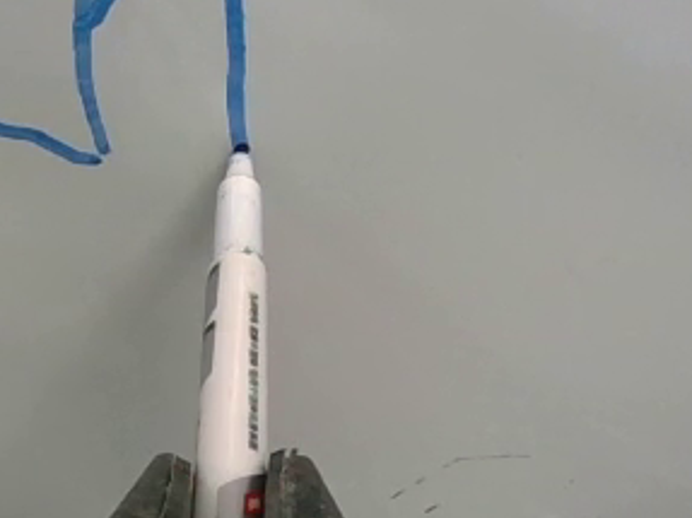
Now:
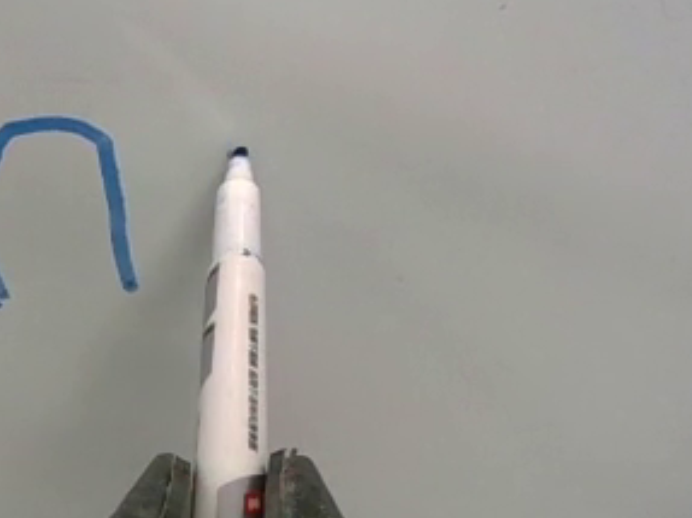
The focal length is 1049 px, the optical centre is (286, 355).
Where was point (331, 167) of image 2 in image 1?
[471, 27]
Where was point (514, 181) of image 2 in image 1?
[660, 56]
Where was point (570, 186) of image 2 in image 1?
out of view
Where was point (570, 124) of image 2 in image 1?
out of view
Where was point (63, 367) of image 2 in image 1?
[159, 236]
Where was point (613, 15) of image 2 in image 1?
out of view
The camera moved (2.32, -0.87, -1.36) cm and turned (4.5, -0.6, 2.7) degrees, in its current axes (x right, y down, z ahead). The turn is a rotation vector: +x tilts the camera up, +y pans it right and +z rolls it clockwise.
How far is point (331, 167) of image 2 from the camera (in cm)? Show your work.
In image 1: (471, 27)
Lens distortion: small
Without the rotation = (471, 27) rotated by (-4.5, 0.6, -2.7) degrees = (465, 107)
Parallax in x = 465 - 331 = 134 px
Pixels from centre = 465 - 286 = 179 px
Depth = (focal length * move right - pixels from centre * move ahead) / parallax = (1049 * 2.32 - 179 * (-1.36)) / 134 = (2433.68 - (-243.44)) / 134 = 2677.12 / 134 = 20.0 cm
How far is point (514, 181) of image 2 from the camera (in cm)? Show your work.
In image 1: (660, 56)
Lens distortion: small
Without the rotation = (660, 56) rotated by (-4.5, 0.6, -2.7) degrees = (653, 125)
Parallax in x = 653 - 514 = 139 px
Pixels from centre = 653 - 286 = 367 px
Depth = (focal length * move right - pixels from centre * move ahead) / parallax = (1049 * 2.32 - 367 * (-1.36)) / 139 = (2433.68 - (-499.12)) / 139 = 2932.8 / 139 = 21.1 cm
